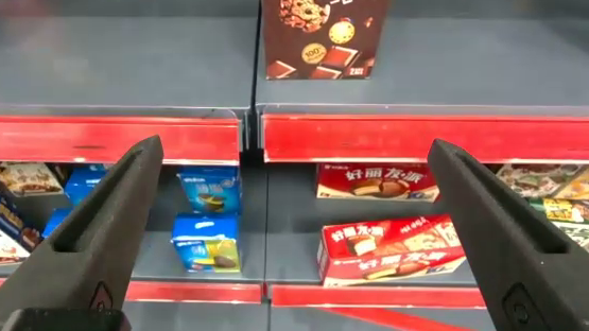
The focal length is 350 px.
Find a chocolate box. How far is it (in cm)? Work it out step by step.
Position in the image: (325, 3)
Edge pixels: (264, 23), (383, 23)
Size in the image = 383 - 264 = 119 px
Actual size: about 10.3 cm
Distance from the camera = focal length * actual size / size in the image = 350 * 10.3 / 119 = 30.3 cm
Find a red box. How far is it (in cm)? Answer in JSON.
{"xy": [396, 248], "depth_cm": 54.9}
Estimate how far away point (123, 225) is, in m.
0.09
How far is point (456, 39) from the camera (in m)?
0.36
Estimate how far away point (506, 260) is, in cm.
8.3
